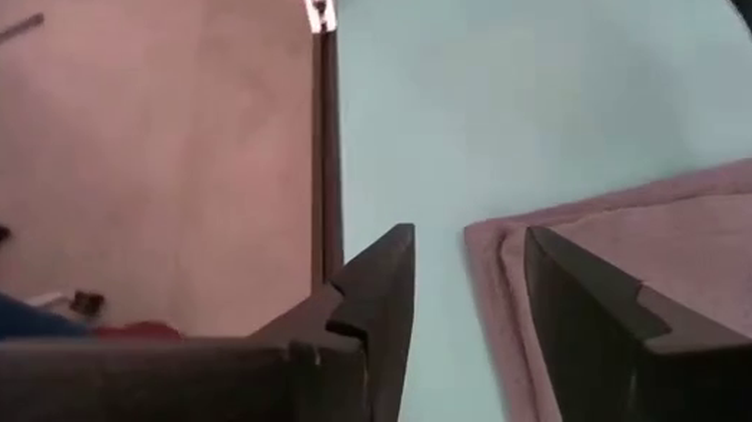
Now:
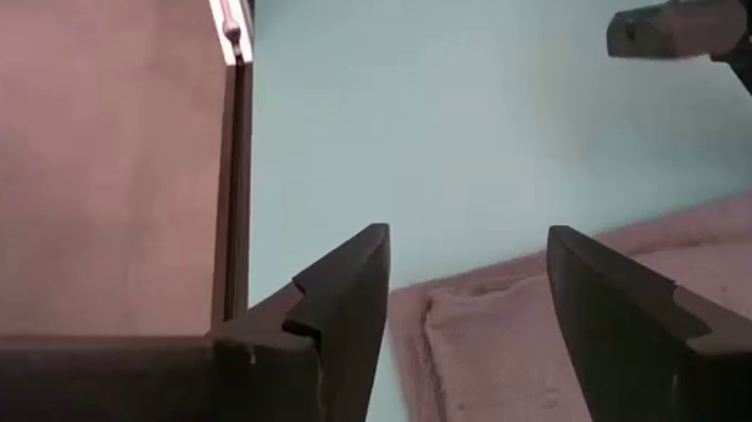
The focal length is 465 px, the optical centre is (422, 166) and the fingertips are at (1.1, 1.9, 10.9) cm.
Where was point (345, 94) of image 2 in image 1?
[422, 57]
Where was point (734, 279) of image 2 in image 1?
out of view
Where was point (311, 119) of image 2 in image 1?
[391, 81]
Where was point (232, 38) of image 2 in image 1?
[318, 7]
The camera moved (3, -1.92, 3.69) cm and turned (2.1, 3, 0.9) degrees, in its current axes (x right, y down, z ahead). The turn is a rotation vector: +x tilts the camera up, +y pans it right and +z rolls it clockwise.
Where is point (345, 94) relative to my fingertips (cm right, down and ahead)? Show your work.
Same point in image 1: (422, 57)
Lens distortion: small
With the camera's turn undone = (422, 57) rotated by (-2.1, -3, -0.9) degrees = (396, 75)
Shift in x = 396 - 345 = 51 px
Pixels from centre = 396 - 422 = -26 px
Depth = (focal length * move right - pixels from centre * move ahead) / shift = (465 * 3 - (-26) * 3.69) / 51 = (1395 - (-95.94)) / 51 = 1490.94 / 51 = 29.2 cm
Right of the camera = (x - centre x) * depth / focal length = (345 - 422) * 29.2 / 465 = -4.8 cm
Down from the camera = (y - centre y) * depth / focal length = (94 - 166) * 29.2 / 465 = -4.5 cm
From the fingertips = (right, down, depth) - fingertips = (-4.8, -4.5, 29.2) - (1.1, 1.9, 10.9) = (-5.9, -6.4, 18.3) cm
Between the fingers? no
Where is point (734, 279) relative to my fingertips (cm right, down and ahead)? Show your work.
Same point in image 1: out of view, so can't triangulate
Estimated depth ~ 23.1 cm
Right of the camera ~ 15.7 cm
Down from the camera ~ 5.7 cm
From the fingertips = (right, down, depth) - fingertips = (15.7, 5.7, 23.1) - (1.1, 1.9, 10.9) = (14.6, 3.8, 12.2) cm
Between the fingers? no
